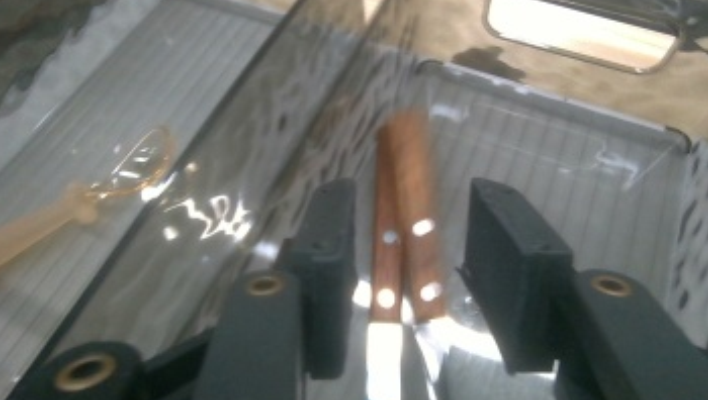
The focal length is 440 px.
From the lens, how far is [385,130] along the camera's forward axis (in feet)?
0.730

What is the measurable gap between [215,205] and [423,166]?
0.322 feet

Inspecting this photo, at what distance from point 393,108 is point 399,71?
0.063 ft

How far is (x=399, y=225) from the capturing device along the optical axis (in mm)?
198

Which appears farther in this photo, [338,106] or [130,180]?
[130,180]

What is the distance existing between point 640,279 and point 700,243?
0.028 meters

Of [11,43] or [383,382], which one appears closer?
[383,382]

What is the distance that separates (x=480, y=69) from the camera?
0.788 ft

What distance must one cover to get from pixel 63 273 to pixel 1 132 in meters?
0.090

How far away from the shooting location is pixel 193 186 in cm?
15.6

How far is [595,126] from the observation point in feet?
0.723

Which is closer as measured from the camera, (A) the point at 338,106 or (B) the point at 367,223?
(A) the point at 338,106

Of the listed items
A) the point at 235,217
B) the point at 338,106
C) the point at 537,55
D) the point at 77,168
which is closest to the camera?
the point at 338,106

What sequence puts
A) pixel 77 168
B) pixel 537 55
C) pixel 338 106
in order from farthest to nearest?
1. pixel 77 168
2. pixel 537 55
3. pixel 338 106

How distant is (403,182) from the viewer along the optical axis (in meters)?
0.206

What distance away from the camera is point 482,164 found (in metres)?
0.219

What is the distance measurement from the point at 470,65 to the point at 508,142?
5.2 centimetres

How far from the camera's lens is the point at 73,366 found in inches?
2.34

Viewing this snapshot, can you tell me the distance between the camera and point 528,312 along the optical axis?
0.074 metres

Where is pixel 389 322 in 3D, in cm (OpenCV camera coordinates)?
(1.5, 5.0, 18.2)

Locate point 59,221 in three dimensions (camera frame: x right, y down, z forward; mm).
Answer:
(-142, 10, 217)

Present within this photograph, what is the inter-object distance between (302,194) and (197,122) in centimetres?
11.7

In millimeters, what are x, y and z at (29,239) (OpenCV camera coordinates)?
(-154, 19, 215)
